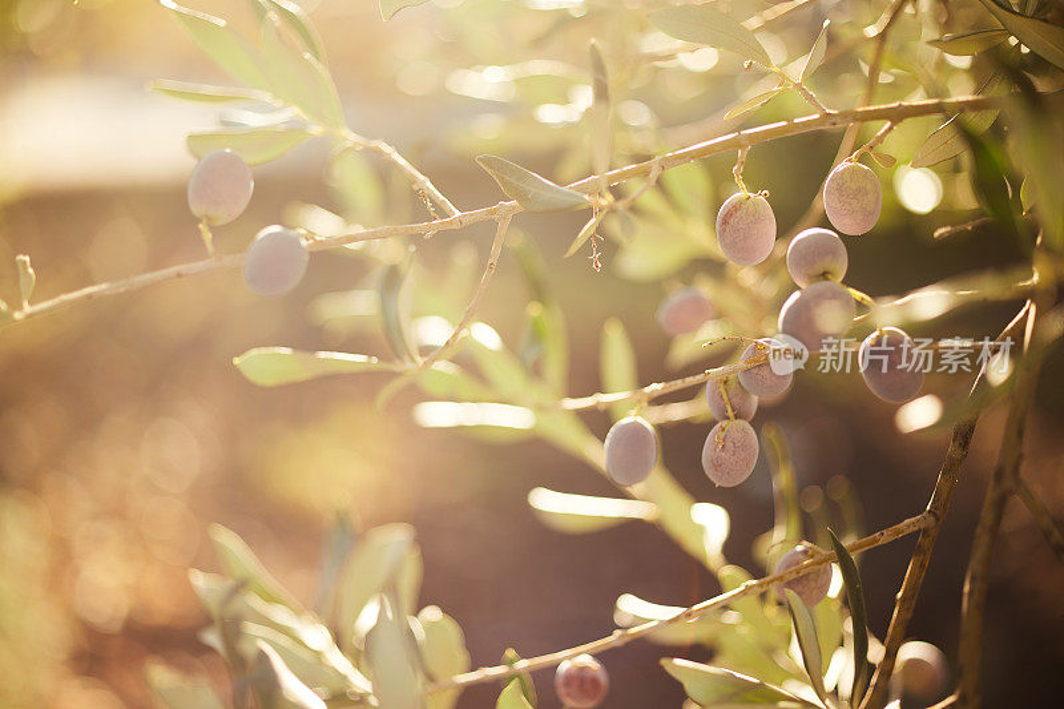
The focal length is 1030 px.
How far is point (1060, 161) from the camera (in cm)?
19.0
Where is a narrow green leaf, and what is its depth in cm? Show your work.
Pixel: (855, 617)
Edges: (833, 530), (859, 703)
Size in pixels = sqrt((859 - 833)^2 + (703 - 530)^2) = 175 px
Physical size: about 4.1 cm
Distance = focal length * physical size / size in pixels = 1030 * 4.1 / 175 = 24.1 cm
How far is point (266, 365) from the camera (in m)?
0.288
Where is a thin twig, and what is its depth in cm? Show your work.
Pixel: (676, 619)
Edges: (428, 691), (923, 523)
Size in pixels = sqrt((923 - 428)^2 + (691 - 523)^2) = 523 px
Physical size: about 12.5 cm
Distance = focal length * physical size / size in pixels = 1030 * 12.5 / 523 = 24.6 cm
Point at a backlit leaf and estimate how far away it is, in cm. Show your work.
Pixel: (301, 365)
Edges: (233, 363), (391, 365)
Size in pixels = sqrt((391 - 233)^2 + (365 - 363)^2) = 158 px
Physical size: about 4.5 cm
Distance = focal length * physical size / size in pixels = 1030 * 4.5 / 158 = 29.3 cm
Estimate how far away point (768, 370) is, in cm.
24.0
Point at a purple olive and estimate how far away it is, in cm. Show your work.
Pixel: (220, 188)
Edges: (208, 224), (232, 150)
Size in pixels = sqrt((232 - 208)^2 + (224 - 150)^2) = 78 px
Physical size: about 1.9 cm
Distance = focal length * physical size / size in pixels = 1030 * 1.9 / 78 = 25.1 cm
